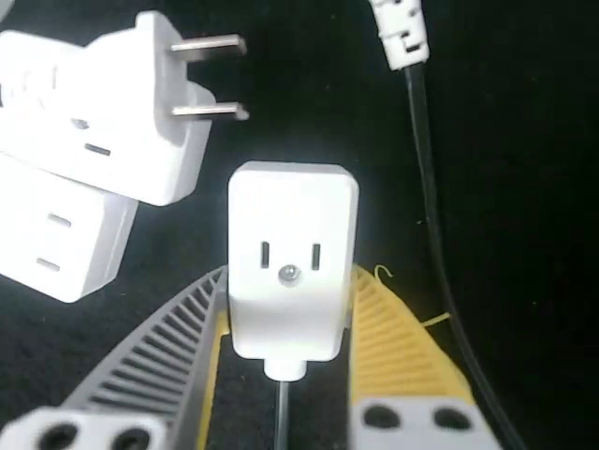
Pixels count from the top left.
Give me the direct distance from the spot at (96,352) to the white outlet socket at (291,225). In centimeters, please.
8.5 cm
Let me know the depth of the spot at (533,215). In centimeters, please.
Approximately 11.8 cm.
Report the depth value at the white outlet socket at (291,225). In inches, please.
Around 4.3 in.
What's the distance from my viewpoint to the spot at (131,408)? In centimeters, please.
Its depth is about 7.8 cm.
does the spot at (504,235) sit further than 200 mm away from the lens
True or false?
false
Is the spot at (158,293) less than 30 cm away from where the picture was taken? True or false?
true
